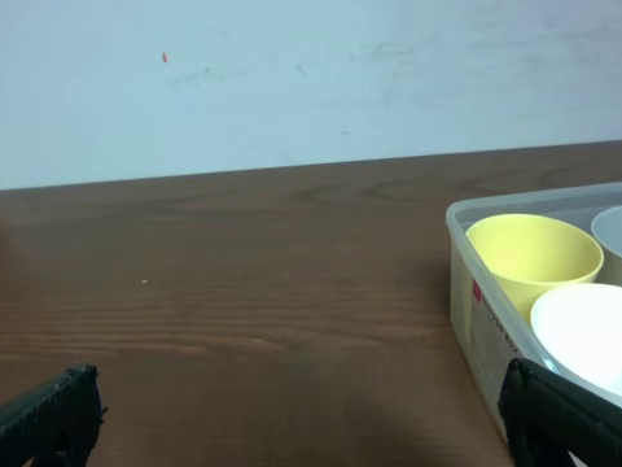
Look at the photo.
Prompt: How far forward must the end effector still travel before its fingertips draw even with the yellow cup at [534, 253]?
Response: 17.6 centimeters

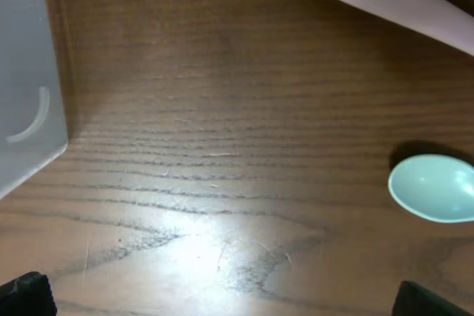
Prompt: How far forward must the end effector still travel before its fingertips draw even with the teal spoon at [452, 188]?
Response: 8.7 centimeters

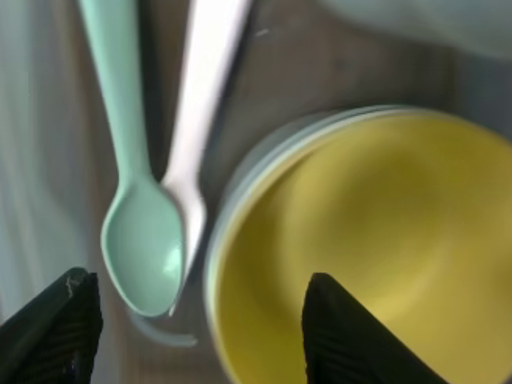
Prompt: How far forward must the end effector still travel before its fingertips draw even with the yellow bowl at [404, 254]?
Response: 10.1 centimeters

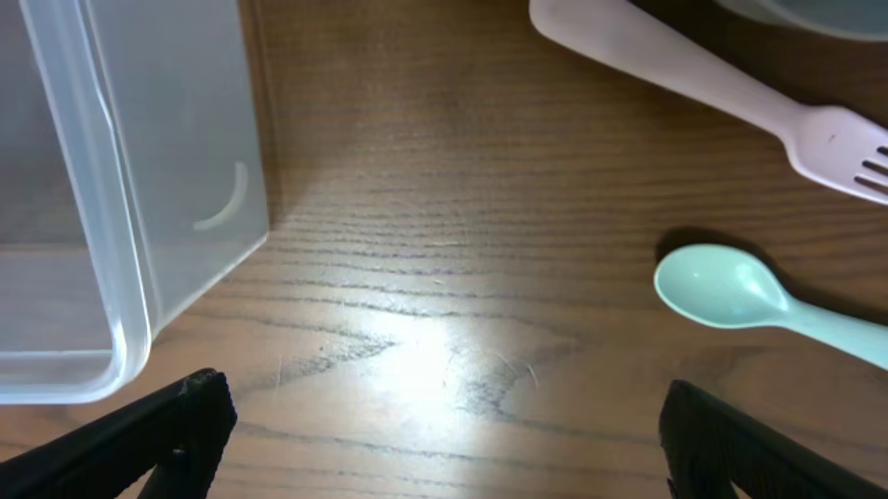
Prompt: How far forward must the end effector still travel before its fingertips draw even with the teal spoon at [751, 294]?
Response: 8.5 centimeters

